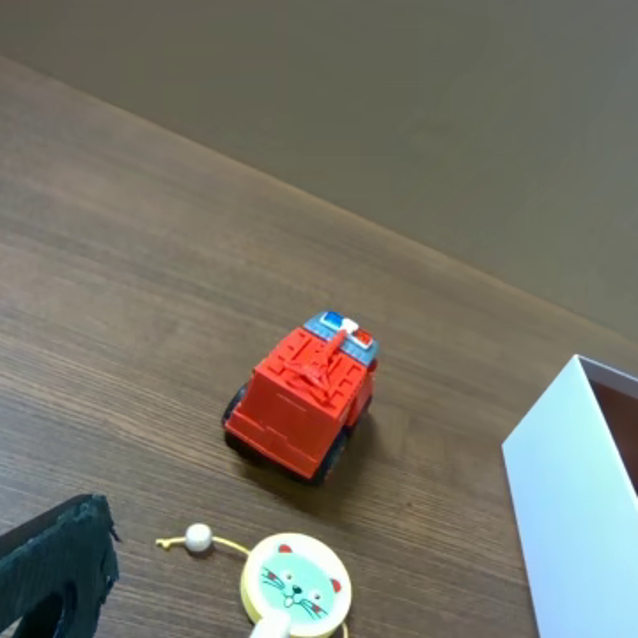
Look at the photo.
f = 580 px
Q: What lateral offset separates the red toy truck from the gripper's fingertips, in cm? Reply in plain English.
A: I need to move sideways to line up with the red toy truck, and the move is 4.4 centimeters to the left.
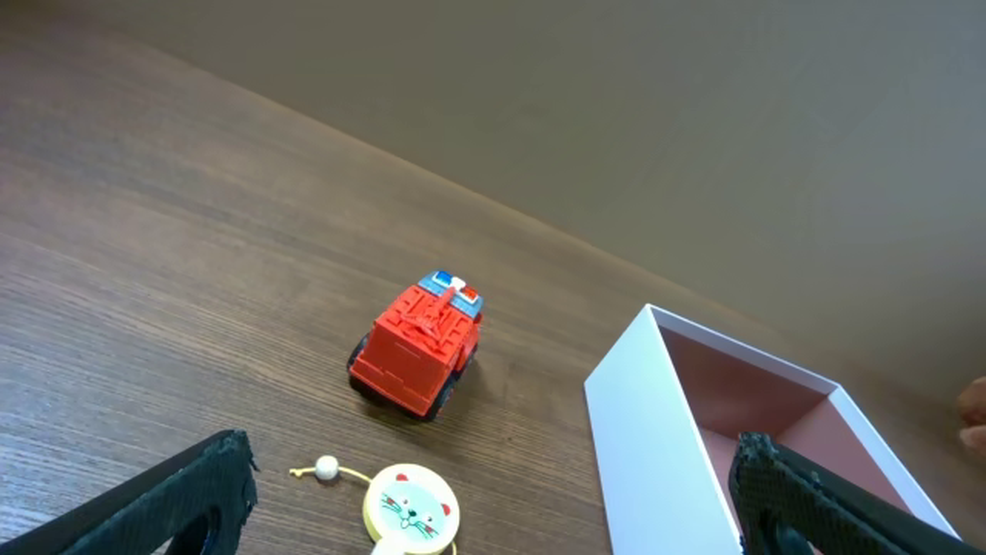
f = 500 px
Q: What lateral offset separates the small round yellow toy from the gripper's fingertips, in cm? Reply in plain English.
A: I need to move sideways to line up with the small round yellow toy, and the move is 4.3 centimeters to the left.
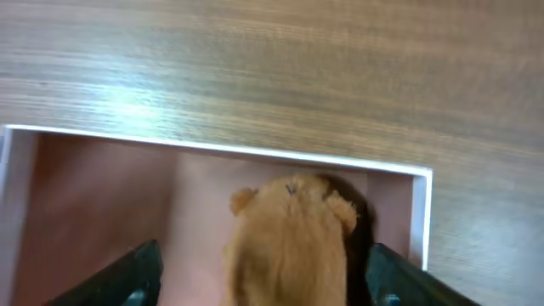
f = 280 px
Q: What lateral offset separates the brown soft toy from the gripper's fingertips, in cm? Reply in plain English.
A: I need to move sideways to line up with the brown soft toy, and the move is 1.4 centimeters to the right.
